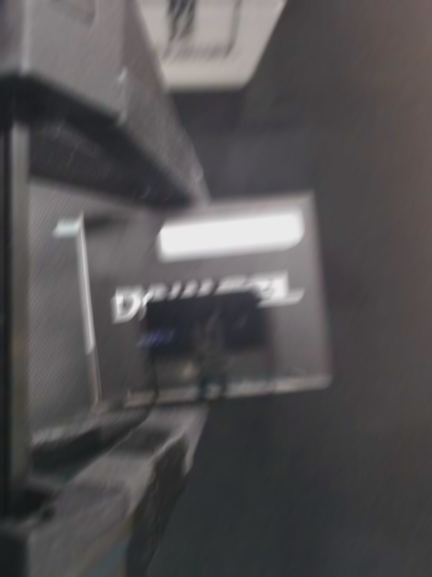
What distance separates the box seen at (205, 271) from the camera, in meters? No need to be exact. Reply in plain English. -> Along the camera's viewing axis, the box seen at (205, 271) is 0.14 meters out.
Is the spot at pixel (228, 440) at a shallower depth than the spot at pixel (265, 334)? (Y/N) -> N
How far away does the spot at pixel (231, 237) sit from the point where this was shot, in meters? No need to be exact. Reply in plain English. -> The scene depth at the spot at pixel (231, 237) is 0.16 meters.
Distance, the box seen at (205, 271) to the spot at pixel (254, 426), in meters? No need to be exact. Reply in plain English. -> The spot at pixel (254, 426) lies at a distance from the box seen at (205, 271) of about 0.08 meters.
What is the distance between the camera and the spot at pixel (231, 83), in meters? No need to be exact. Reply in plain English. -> The distance from the camera to the spot at pixel (231, 83) comes out to 0.20 meters.
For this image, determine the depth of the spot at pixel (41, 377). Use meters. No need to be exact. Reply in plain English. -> Relative to the camera, the spot at pixel (41, 377) sits at a depth of 0.20 meters.
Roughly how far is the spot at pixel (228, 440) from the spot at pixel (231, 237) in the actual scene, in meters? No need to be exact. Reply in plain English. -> The distance from the spot at pixel (228, 440) to the spot at pixel (231, 237) is 0.08 meters.
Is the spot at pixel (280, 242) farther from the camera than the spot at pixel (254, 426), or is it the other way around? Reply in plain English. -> Of the spot at pixel (280, 242) and the spot at pixel (254, 426), the more remote from the camera is the spot at pixel (254, 426).
